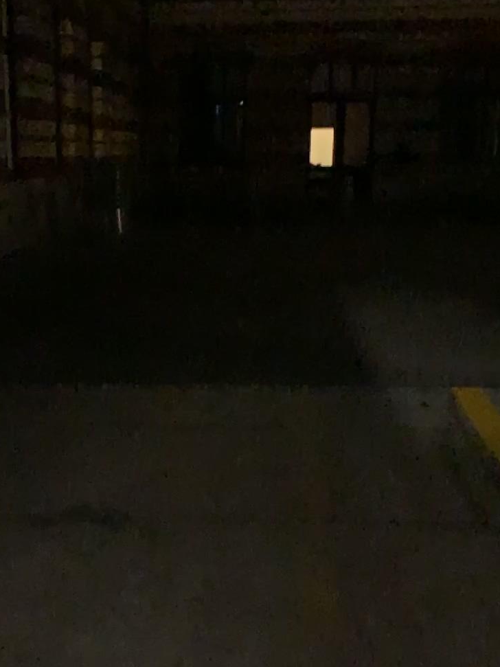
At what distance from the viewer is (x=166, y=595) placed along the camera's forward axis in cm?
333

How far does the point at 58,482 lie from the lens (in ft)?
13.9

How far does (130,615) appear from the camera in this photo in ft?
10.5

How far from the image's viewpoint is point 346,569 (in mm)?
3537

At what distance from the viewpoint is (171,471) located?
4.37 meters

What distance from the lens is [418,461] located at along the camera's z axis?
453cm
